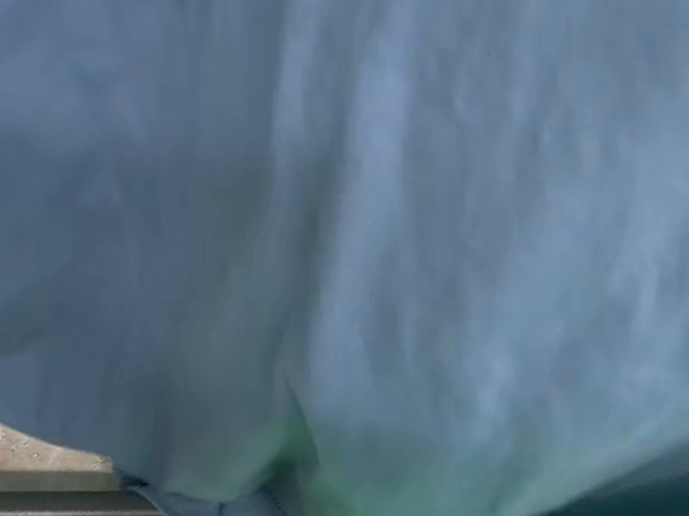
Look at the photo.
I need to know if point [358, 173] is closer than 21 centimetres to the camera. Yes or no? yes
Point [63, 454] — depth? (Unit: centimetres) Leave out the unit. 37.1
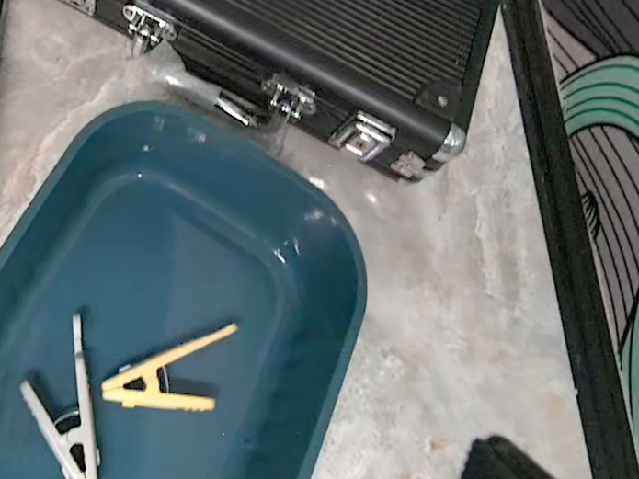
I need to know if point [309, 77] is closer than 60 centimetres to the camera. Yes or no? yes
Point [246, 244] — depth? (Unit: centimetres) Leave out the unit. 38.9
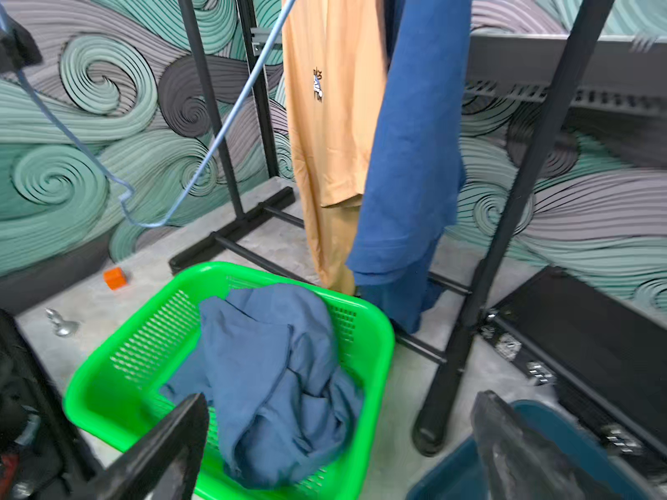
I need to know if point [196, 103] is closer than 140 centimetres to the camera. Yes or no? yes
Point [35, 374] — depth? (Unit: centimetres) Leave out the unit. 45.3
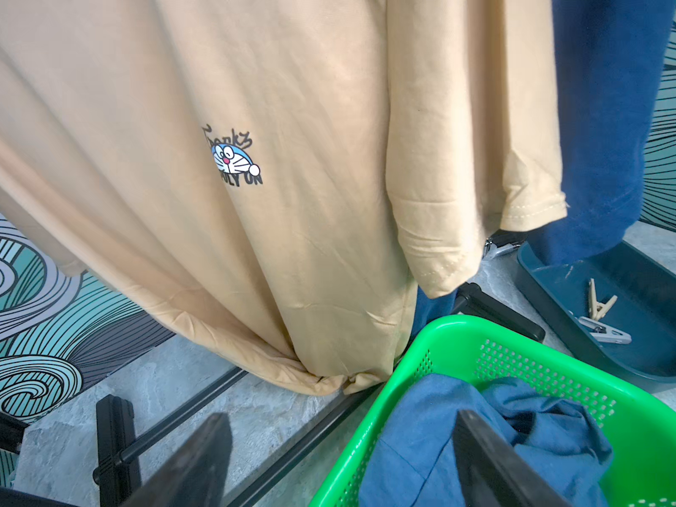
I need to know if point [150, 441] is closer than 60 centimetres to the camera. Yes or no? yes
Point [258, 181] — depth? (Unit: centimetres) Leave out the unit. 20.6
